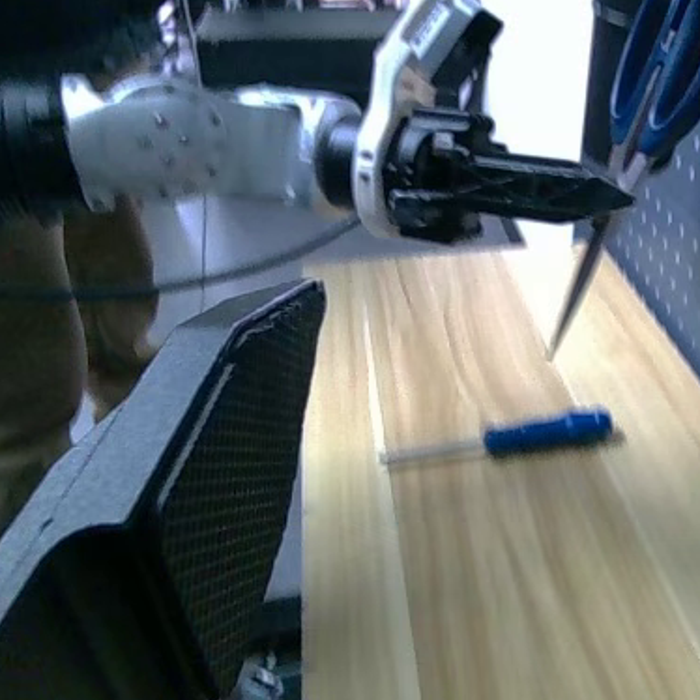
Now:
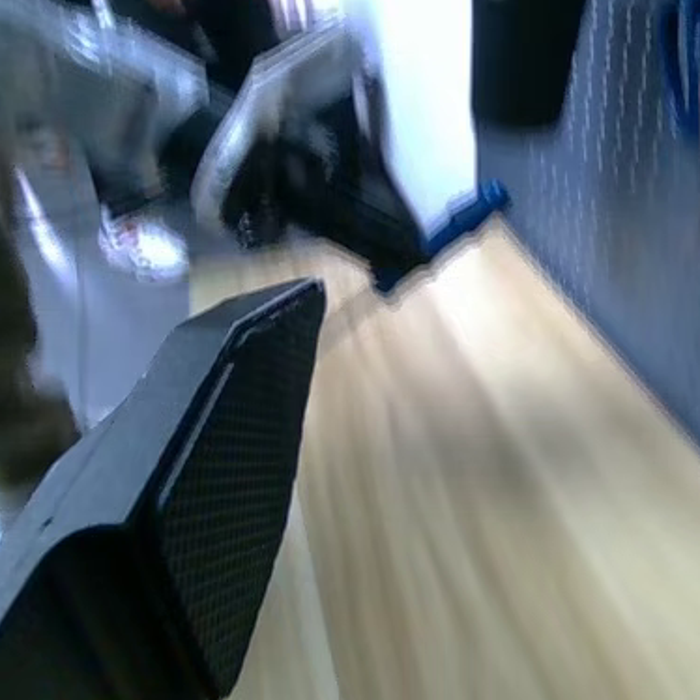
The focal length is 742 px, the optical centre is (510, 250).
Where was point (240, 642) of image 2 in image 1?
on the gripper
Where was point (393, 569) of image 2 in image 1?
[476, 572]
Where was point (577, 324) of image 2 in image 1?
[667, 349]
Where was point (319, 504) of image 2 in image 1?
[409, 500]
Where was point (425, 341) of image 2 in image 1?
[517, 351]
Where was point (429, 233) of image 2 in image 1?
moved
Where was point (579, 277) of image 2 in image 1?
[671, 301]
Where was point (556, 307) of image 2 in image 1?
[647, 330]
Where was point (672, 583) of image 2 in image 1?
out of view
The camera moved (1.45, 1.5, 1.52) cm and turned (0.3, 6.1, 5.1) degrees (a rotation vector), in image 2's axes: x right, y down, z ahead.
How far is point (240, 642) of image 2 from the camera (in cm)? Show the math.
Same point in image 1: it moves with the camera, so can't triangulate
Depth ≈ 7.2 cm
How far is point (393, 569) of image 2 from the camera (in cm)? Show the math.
Same point in image 1: (476, 572)
Lens distortion: small
Without the rotation = (476, 572) rotated by (-0.3, -6.1, -5.1) degrees = (426, 585)
Parallax in x = 426 - 393 = 33 px
Pixels from centre = 426 - 510 = -84 px
Depth = (focal length · move right - pixels from centre · move ahead) / parallax = (742 · 1.45 - (-84) · 1.52) / 33 = (1075.9 - (-127.68)) / 33 = 1203.58 / 33 = 36.5 cm
